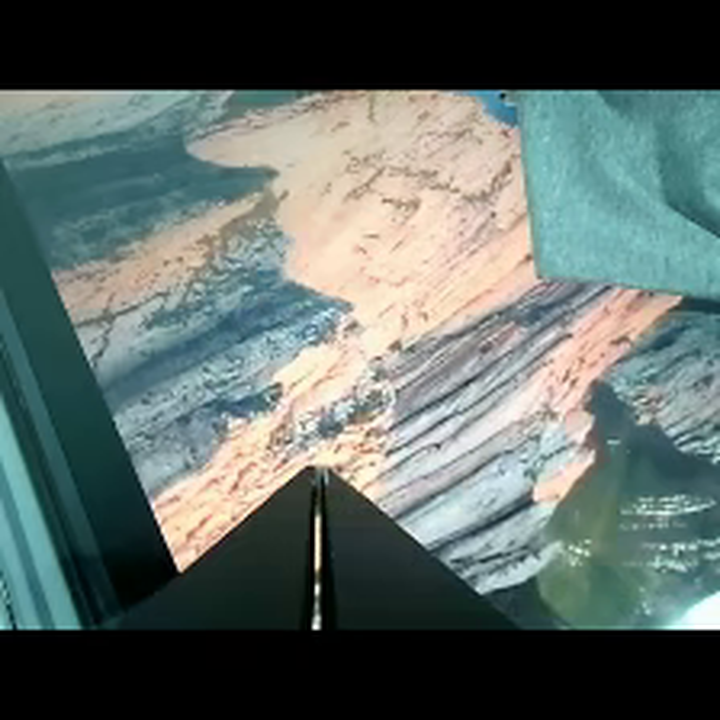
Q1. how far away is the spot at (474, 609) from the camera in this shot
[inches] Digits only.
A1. 5.6

